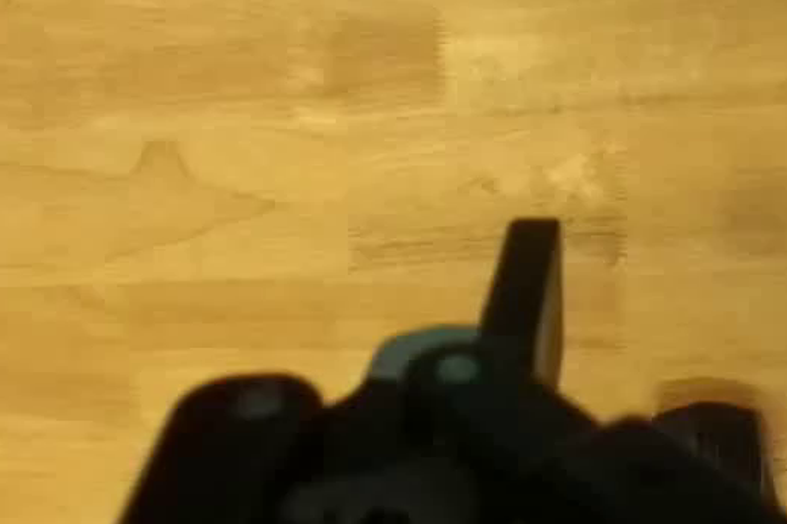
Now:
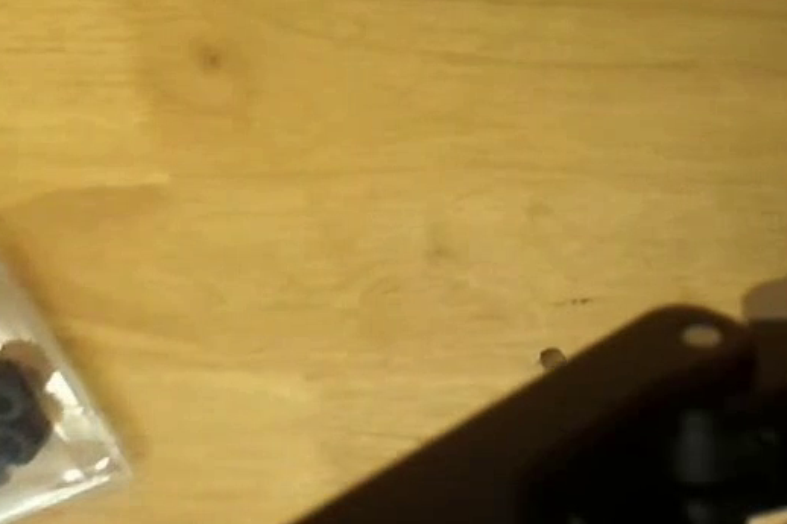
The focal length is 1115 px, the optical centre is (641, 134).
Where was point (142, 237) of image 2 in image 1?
out of view
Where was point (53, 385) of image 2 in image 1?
out of view
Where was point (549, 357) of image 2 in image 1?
out of view
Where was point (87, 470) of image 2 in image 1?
out of view
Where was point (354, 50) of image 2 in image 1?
hidden
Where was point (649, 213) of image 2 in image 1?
out of view
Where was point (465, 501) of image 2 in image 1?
on the gripper
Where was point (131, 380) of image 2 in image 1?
out of view
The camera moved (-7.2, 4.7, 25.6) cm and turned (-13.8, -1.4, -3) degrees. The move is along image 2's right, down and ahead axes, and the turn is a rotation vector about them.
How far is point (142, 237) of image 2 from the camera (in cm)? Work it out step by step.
Same point in image 1: out of view, so can't triangulate
Estimated depth ≈ 37.0 cm
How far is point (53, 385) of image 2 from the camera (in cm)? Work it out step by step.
Same point in image 1: out of view, so can't triangulate
Estimated depth ≈ 39.3 cm
